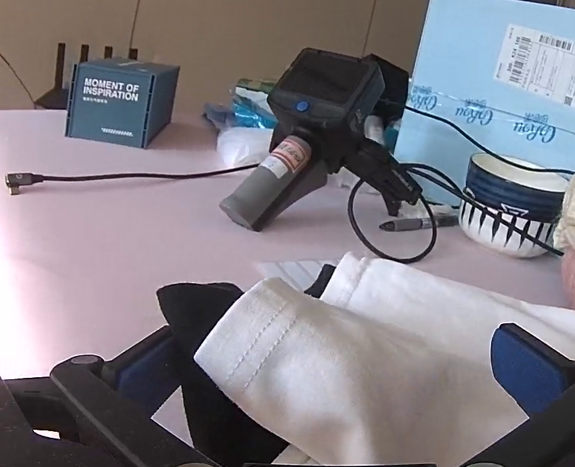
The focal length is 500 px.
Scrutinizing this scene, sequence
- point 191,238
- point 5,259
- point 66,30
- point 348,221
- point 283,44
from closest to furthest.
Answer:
1. point 5,259
2. point 191,238
3. point 348,221
4. point 66,30
5. point 283,44

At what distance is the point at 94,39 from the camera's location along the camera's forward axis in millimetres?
1587

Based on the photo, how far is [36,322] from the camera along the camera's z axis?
0.232 m

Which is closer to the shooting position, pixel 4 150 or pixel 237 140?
pixel 4 150

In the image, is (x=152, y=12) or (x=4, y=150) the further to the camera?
(x=152, y=12)

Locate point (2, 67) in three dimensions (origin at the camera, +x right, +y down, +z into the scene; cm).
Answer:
(-97.8, -53.8, 141.3)

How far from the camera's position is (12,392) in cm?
8.9

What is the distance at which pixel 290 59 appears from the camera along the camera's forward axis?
2149 mm

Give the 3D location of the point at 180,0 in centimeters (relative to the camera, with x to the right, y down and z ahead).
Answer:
(-43.0, -87.9, 172.4)

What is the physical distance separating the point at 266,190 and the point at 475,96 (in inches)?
12.75

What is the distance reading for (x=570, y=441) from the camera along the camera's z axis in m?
0.066

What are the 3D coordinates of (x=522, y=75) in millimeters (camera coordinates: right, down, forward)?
(270, -183, 509)

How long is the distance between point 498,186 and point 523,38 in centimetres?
20.6

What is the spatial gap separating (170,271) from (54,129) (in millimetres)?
406

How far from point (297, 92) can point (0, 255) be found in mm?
278

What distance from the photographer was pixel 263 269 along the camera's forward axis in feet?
1.107

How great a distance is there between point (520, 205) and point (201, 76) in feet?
5.604

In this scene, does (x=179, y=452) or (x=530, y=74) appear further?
(x=530, y=74)

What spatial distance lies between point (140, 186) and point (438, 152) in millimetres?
376

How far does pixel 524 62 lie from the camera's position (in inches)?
19.84

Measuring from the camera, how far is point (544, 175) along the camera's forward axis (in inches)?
17.69

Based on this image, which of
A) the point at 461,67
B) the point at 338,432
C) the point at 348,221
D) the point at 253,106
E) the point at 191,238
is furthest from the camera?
the point at 253,106

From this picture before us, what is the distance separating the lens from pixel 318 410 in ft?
0.431
